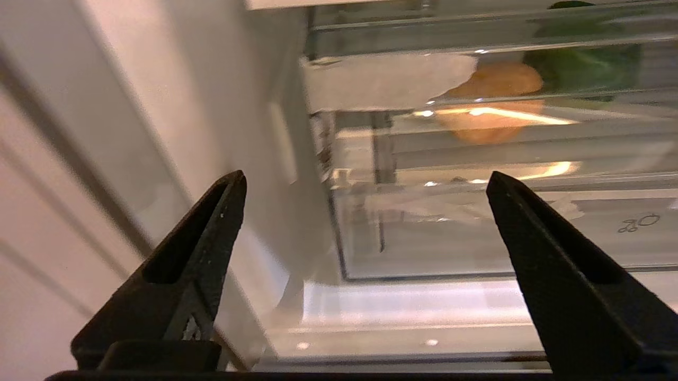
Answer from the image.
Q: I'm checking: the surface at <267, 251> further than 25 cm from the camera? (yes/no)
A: no
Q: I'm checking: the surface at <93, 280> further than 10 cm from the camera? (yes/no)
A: yes
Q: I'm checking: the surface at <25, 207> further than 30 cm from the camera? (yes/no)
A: no
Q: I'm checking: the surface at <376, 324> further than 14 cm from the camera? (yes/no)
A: yes
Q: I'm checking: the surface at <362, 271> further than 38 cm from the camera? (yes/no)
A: no
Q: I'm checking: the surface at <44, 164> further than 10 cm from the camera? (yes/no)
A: yes
